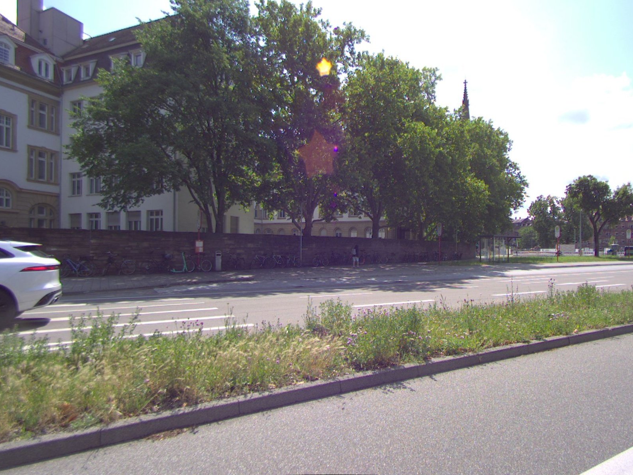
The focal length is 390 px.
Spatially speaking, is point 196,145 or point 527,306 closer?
point 527,306

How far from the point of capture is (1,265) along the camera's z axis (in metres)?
7.41

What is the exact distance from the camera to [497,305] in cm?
764

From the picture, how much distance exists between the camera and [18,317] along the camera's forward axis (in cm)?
825

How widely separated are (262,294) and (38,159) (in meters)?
35.5

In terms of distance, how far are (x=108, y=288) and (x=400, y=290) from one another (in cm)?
1085

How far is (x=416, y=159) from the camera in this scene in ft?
80.3

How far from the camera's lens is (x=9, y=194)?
32.9 meters

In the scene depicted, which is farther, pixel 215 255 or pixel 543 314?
pixel 215 255

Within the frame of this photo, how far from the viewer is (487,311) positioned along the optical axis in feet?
21.1

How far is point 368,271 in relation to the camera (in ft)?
78.5

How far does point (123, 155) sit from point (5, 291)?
11.6 meters

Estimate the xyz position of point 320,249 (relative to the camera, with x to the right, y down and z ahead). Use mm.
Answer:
(342, 855, 29905)

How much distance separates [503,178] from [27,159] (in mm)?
47399

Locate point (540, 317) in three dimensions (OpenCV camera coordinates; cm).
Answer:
(369, 127, 623)

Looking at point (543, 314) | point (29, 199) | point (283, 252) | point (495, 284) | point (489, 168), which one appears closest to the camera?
point (543, 314)

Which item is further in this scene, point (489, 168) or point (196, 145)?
point (489, 168)

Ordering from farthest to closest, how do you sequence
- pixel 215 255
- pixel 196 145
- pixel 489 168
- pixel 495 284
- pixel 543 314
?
pixel 489 168 → pixel 215 255 → pixel 196 145 → pixel 495 284 → pixel 543 314

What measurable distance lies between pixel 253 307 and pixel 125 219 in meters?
27.8

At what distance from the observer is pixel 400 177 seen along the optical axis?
2921 cm

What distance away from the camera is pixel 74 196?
3521cm

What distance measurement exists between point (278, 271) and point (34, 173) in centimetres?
2672

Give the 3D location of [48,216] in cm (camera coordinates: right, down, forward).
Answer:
(-2429, -183, 3655)
